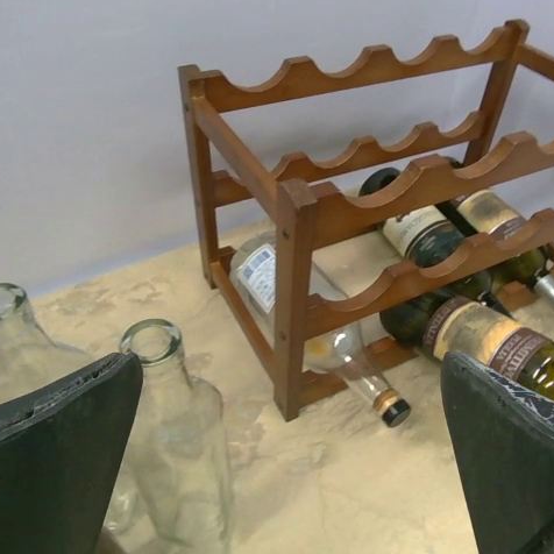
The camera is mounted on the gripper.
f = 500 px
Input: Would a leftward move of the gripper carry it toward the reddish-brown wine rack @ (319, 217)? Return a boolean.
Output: False
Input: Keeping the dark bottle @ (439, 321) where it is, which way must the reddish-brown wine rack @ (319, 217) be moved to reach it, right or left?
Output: Right.
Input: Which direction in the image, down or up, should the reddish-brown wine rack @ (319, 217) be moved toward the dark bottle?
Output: Down.
